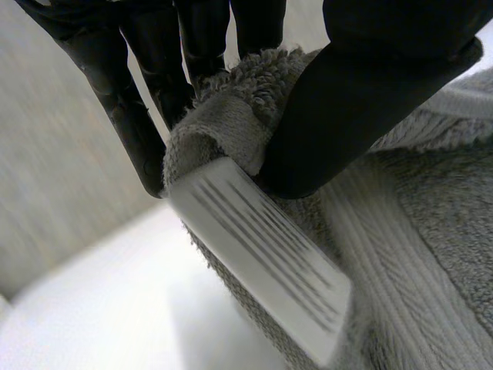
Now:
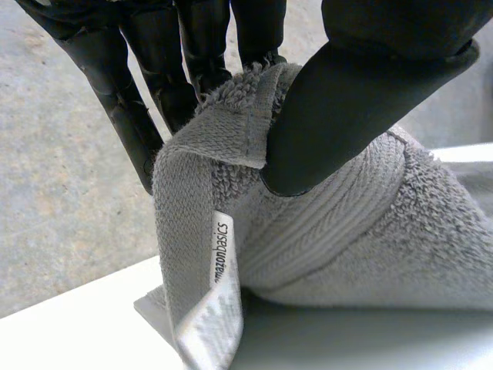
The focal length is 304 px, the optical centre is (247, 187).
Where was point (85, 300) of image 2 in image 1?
[148, 230]
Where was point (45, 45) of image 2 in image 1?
out of view
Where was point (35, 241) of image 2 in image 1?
[92, 188]
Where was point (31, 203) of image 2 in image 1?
[78, 156]
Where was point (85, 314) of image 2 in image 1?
[151, 242]
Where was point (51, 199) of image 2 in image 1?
[94, 149]
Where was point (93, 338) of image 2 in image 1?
[164, 260]
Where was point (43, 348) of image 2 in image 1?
[128, 271]
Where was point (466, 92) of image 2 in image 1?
out of view
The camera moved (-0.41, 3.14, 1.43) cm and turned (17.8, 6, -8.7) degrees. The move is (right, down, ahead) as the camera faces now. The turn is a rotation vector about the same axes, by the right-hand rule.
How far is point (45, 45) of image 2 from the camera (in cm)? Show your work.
In image 1: out of view, so can't triangulate
Depth ~ 49.2 cm
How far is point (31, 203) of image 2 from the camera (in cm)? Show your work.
In image 1: (78, 156)
Lens distortion: small
With the camera's turn undone = (78, 156) rotated by (-17.8, -6, 8.7) degrees = (33, 222)
Shift in y = 222 - 203 = 19 px
Pixels from centre = 222 - 187 = 35 px
Depth = (focal length * move down - pixels from centre * move ahead) / shift = (304 * 3.14 - 35 * 1.43) / 19 = (954.56 - 50.05) / 19 = 904.51 / 19 = 47.6 cm
